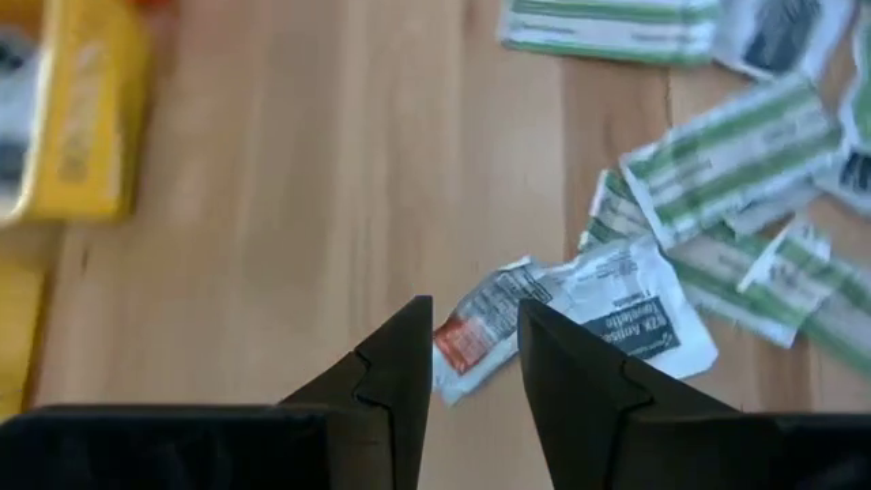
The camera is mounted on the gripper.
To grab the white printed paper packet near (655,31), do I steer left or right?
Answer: Right.
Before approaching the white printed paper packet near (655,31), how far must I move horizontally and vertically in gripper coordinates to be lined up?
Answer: 83 millimetres right, 79 millimetres up.
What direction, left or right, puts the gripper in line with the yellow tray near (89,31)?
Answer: Left.
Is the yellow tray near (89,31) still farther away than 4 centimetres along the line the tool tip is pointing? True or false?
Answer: True.
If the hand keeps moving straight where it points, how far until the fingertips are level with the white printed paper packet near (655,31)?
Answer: Around 113 millimetres.
